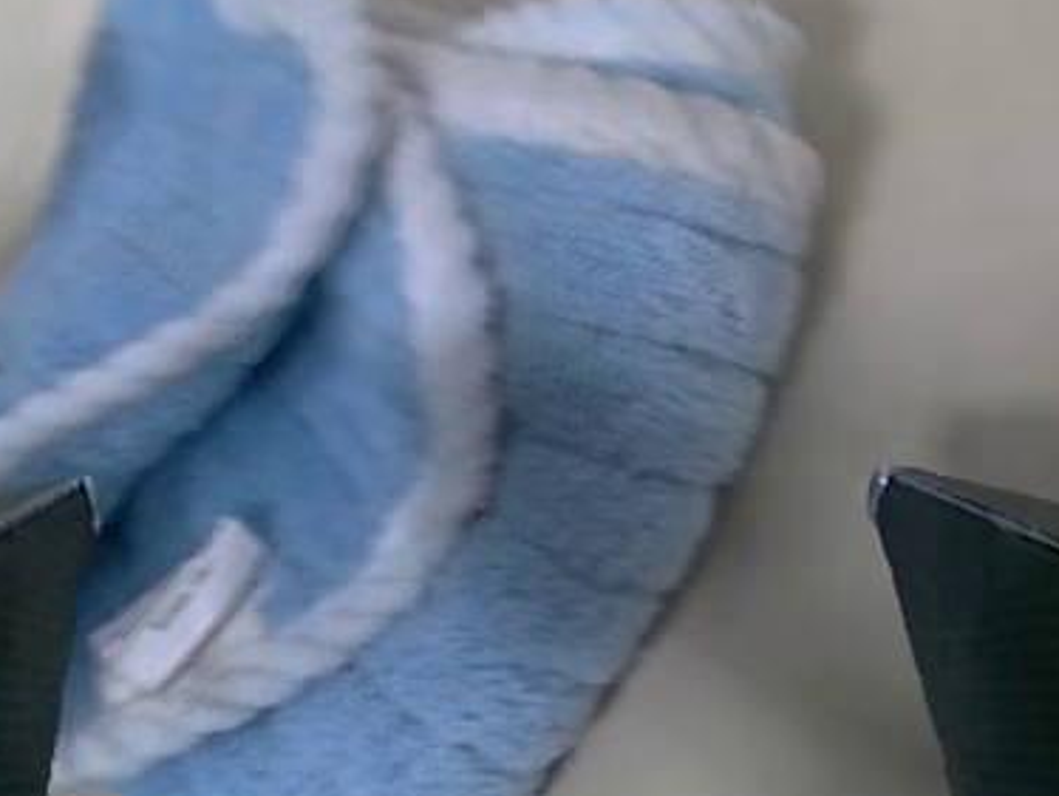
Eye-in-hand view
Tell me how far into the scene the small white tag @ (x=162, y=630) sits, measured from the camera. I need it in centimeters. It's 13.5 centimeters away.
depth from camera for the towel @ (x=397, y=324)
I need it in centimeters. It's about 12.7 centimeters away.
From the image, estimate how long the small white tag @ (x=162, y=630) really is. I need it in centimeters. About 2.7 centimeters.
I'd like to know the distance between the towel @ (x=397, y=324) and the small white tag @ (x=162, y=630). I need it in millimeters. 47 millimeters or so.
